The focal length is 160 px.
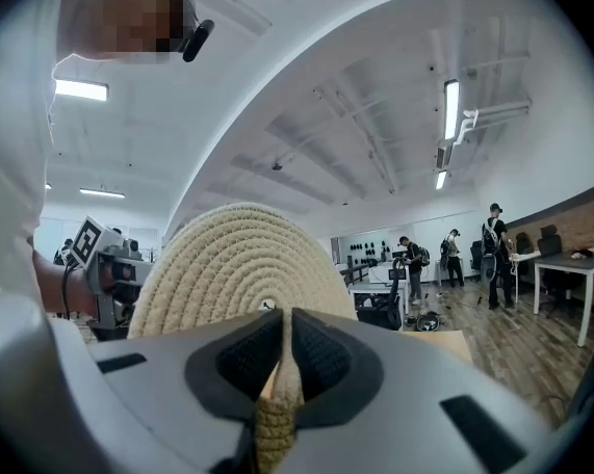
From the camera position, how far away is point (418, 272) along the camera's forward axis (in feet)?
10.334

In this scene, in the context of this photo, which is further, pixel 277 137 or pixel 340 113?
pixel 277 137

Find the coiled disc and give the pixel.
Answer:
(242,271)

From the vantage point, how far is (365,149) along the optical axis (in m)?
3.144

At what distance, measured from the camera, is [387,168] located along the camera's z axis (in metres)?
3.709

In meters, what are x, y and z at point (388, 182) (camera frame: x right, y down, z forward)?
(2.930, -1.717, 4.473)

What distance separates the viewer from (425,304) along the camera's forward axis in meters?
2.783

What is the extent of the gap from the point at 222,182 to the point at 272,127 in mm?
2345

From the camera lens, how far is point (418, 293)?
312.0cm

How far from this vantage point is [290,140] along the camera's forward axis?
286.8cm

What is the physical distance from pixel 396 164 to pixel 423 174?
4.141 feet

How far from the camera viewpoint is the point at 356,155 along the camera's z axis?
11.380ft

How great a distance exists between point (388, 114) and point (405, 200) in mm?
3754

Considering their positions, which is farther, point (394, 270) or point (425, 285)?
point (425, 285)

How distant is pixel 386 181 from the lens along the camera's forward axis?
14.494 feet

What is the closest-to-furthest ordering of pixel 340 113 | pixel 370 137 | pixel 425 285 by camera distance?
pixel 340 113 → pixel 370 137 → pixel 425 285

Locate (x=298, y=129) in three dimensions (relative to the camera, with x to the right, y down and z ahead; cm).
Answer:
(4.2, -207.3, 265.3)

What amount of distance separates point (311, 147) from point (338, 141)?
0.604m
